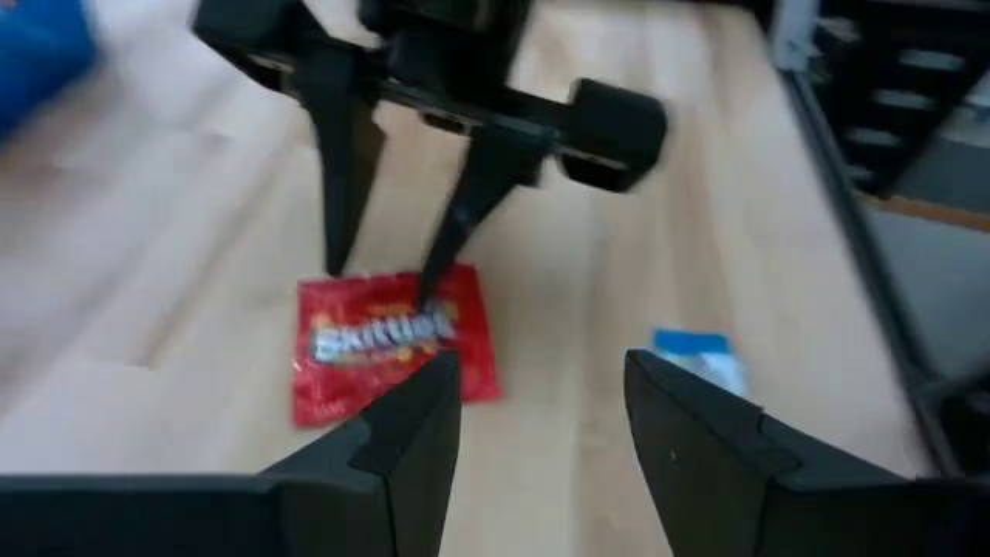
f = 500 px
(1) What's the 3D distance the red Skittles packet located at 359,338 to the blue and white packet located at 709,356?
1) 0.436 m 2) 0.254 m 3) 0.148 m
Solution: 3
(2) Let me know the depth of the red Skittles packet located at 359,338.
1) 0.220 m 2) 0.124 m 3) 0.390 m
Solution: 1
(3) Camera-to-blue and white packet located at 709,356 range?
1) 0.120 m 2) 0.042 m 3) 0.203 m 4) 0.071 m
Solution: 3
